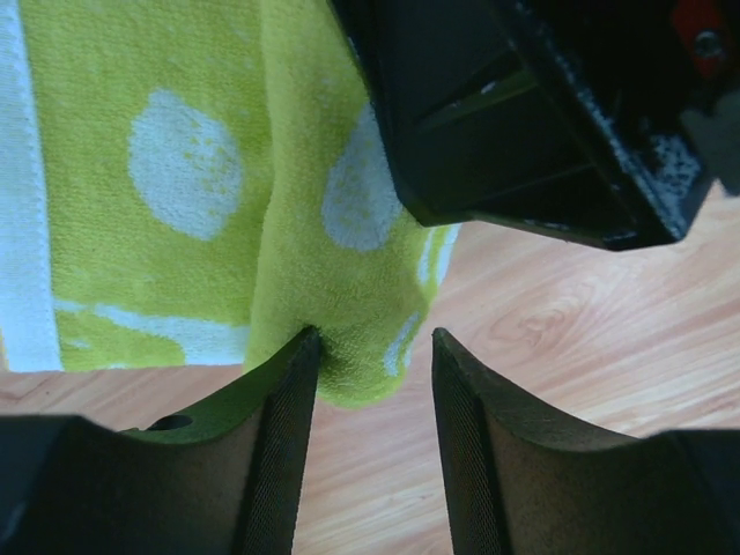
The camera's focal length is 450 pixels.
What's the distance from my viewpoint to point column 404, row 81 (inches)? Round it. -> 3 in from the camera.
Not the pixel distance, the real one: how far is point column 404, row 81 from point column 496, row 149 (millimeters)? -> roughly 23 mm
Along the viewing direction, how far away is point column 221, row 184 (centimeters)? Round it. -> 12 cm or so.
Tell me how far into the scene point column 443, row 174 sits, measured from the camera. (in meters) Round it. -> Roughly 0.10 m.
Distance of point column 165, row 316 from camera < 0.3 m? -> Yes
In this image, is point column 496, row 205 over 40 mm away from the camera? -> Yes
